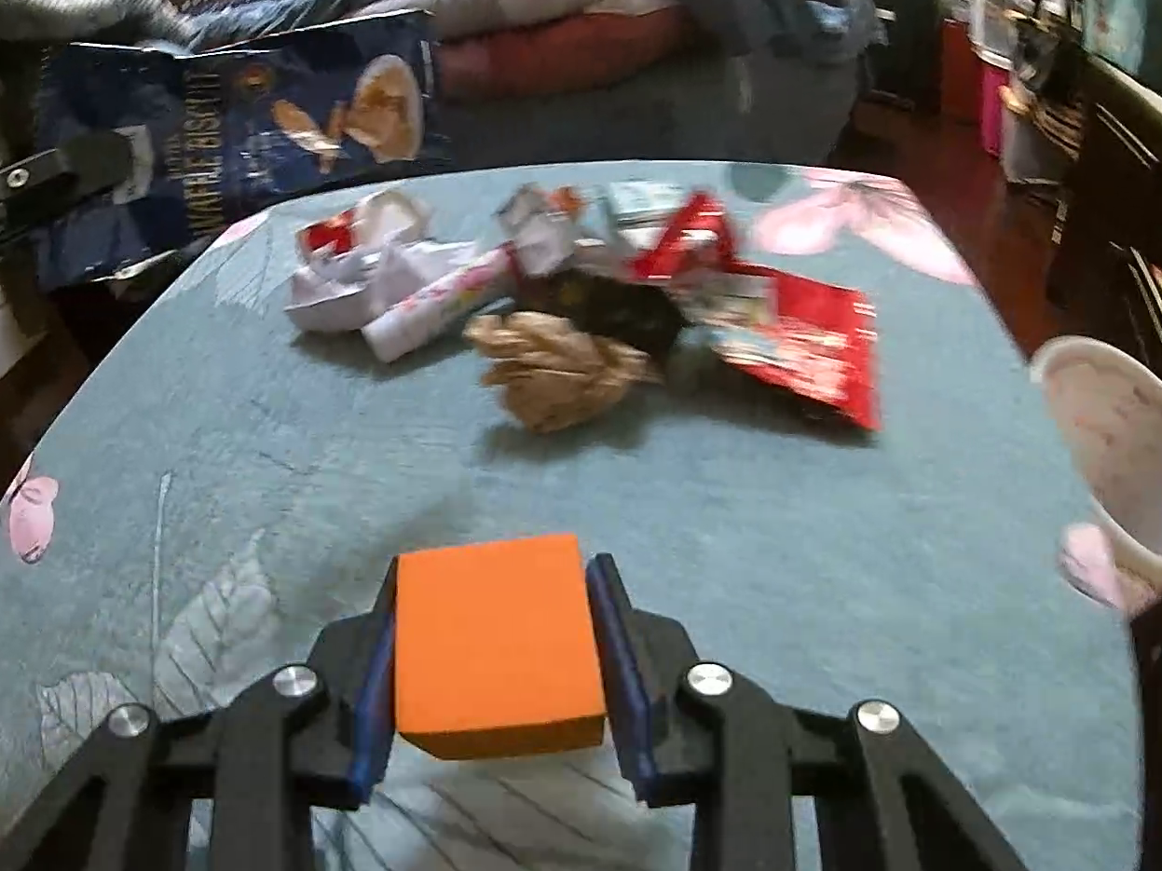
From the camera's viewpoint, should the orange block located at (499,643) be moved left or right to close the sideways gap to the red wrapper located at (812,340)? right
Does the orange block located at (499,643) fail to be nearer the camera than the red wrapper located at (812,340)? no
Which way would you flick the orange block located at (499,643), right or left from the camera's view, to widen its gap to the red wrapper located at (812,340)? left
